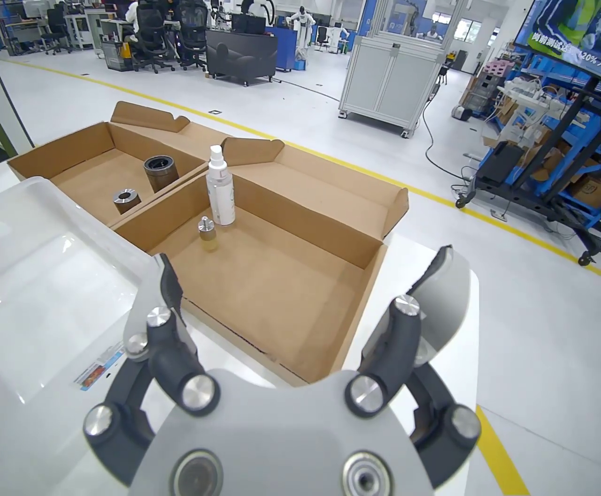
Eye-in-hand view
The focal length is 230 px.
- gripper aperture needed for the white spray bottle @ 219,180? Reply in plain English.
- 4.0 centimeters wide.
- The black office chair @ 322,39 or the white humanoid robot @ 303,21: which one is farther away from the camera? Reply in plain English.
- The black office chair lies farther out.
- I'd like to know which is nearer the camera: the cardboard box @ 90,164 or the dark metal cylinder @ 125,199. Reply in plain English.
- The dark metal cylinder, I think.
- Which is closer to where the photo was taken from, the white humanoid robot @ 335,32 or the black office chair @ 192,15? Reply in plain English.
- Should be the black office chair.
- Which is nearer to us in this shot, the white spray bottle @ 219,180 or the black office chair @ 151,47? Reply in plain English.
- The white spray bottle is nearer the lens.
